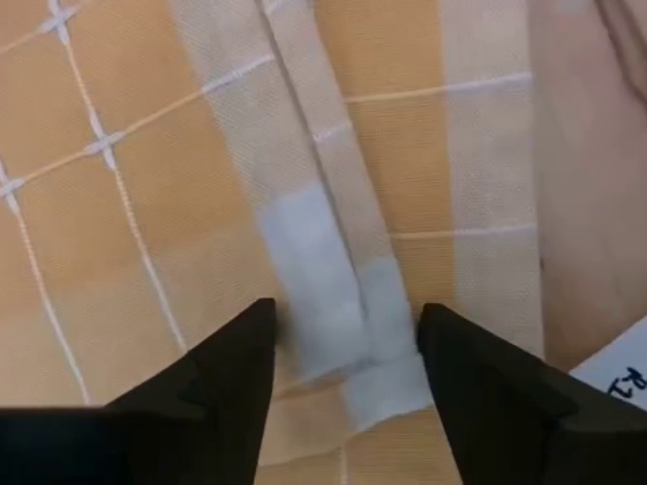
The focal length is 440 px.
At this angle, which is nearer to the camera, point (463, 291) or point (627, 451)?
point (627, 451)

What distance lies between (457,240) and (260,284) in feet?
0.164

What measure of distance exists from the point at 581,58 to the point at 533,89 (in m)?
0.012

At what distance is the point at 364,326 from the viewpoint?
4.30 inches

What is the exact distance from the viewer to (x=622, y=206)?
0.099 metres

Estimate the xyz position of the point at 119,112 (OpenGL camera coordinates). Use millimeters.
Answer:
(-54, 34, -112)

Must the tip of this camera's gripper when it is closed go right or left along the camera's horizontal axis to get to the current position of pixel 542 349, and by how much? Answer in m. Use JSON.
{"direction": "right", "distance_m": 0.045}

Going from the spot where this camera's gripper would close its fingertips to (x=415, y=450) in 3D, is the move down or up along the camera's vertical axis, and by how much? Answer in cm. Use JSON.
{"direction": "down", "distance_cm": 3.4}

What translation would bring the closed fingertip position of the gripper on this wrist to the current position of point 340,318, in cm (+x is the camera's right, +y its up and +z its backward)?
(-0.3, 0.0, 0.0)

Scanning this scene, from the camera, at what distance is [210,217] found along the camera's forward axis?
112mm

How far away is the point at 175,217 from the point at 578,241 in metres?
0.098

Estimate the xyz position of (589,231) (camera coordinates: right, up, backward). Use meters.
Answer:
(0.060, 0.003, -0.100)

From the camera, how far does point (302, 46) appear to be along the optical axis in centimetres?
10.6

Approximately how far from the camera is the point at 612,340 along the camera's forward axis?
10.2 cm

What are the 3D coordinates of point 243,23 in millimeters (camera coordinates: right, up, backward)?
(-20, 54, -107)

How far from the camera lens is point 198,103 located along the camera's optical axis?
0.361ft

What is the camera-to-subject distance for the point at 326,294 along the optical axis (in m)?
0.109

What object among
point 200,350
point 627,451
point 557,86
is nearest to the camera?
point 627,451

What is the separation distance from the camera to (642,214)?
0.099 metres

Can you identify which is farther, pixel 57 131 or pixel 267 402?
pixel 57 131

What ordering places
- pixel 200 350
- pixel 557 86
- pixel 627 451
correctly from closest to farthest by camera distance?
pixel 627 451 < pixel 200 350 < pixel 557 86

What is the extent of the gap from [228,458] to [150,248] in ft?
0.219

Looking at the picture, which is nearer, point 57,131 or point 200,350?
point 200,350

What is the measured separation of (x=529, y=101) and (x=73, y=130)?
0.377 ft

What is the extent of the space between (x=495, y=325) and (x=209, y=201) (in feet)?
0.254

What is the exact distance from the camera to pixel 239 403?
6.8 centimetres

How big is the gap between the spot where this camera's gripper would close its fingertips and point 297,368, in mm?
20
